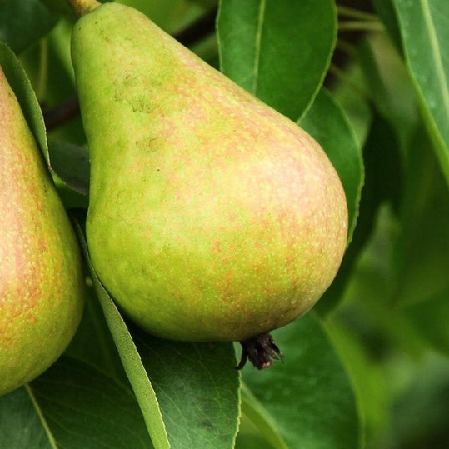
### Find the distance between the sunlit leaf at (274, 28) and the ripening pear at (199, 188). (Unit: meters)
0.101 meters

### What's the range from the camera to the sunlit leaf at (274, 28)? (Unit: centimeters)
42.8 centimeters

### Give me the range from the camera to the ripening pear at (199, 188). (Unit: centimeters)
34.0 centimeters

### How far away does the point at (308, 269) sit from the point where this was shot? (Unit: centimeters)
34.7 centimeters

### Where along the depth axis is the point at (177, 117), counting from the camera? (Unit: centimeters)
35.2 centimeters

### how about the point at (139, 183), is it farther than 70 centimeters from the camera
No

